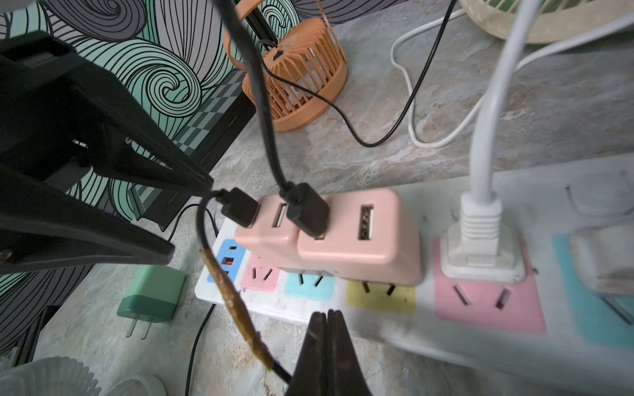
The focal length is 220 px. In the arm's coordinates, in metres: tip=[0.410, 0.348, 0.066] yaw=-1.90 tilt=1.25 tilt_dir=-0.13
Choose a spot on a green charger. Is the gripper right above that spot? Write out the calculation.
Green charger: at (150, 300)
Where the gripper would land: (371, 346)
Gap right in the image ≈ -0.213 m
Gap up in the image ≈ 0.048 m
Image right, in the arm's axes = (cos(yaw), sin(yaw)) = (cos(-1.90), sin(-1.90)) = (-0.323, -0.946)
Image up, in the arm's axes = (-sin(yaw), cos(yaw)) = (0.946, -0.323)
Move = gap right × image right + gap up × image up = -0.213 × (-0.323, -0.946) + 0.048 × (0.946, -0.323) = (0.114, 0.186) m
New position = tip + move = (0.410, 0.348) + (0.114, 0.186) = (0.524, 0.534) m
Distance to move = √(0.114² + 0.186²) = 0.218 m
Lined up (within 0.02 m)? 0.218 ≥ 0.02, so no
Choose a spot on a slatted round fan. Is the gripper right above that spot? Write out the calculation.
Slatted round fan: at (307, 59)
Where the gripper would land: (371, 346)
Gap right in the image ≈ -0.014 m
Gap up in the image ≈ 0.265 m
Image right, in the arm's axes = (cos(yaw), sin(yaw)) = (cos(-1.90), sin(-1.90)) = (-0.323, -0.946)
Image up, in the arm's axes = (-sin(yaw), cos(yaw)) = (0.946, -0.323)
Move = gap right × image right + gap up × image up = -0.014 × (-0.323, -0.946) + 0.265 × (0.946, -0.323) = (0.255, -0.072) m
New position = tip + move = (0.410, 0.348) + (0.255, -0.072) = (0.665, 0.276) m
Distance to move = √(0.255² + (-0.072)²) = 0.265 m
Lined up (within 0.02 m)? 0.265 ≥ 0.02, so no
